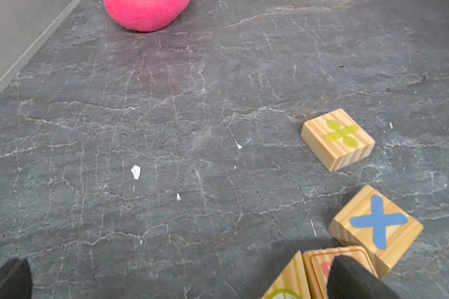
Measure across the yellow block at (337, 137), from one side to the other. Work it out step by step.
Real span ≈ 3.2 cm
Opposite edges: (316, 155), (355, 123)
Span in the image = √((355 - 316)² + (155 - 123)²) = 50 px
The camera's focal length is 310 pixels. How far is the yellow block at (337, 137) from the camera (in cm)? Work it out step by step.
Distance from the camera = focal length · real span / span in the image = 310 · 3.2 / 50 = 19.8 cm
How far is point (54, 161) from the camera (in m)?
0.219
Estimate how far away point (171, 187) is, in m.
0.194
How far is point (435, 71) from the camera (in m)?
0.240
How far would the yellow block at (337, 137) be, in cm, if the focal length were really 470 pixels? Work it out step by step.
Distance from the camera = focal length · real span / span in the image = 470 · 3.2 / 50 = 30.1 cm
